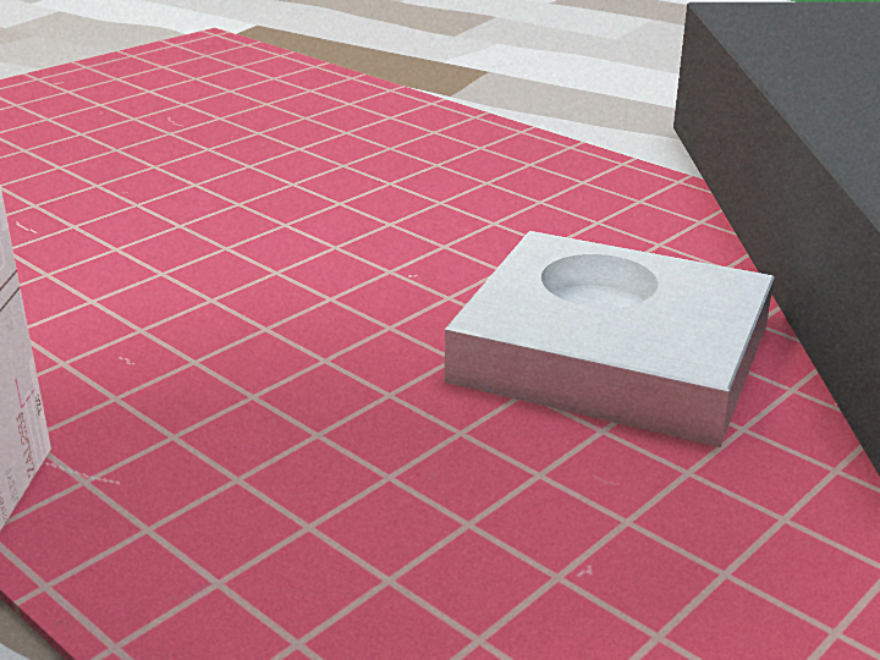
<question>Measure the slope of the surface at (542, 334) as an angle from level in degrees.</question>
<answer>0 deg.</answer>
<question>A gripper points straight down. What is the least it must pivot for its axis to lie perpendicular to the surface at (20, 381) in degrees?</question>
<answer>90 deg.</answer>
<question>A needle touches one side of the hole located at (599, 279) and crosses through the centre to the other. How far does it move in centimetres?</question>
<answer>3 cm.</answer>
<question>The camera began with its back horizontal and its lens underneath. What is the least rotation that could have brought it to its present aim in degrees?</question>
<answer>60 deg.</answer>
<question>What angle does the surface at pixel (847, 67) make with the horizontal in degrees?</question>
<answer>0 deg.</answer>
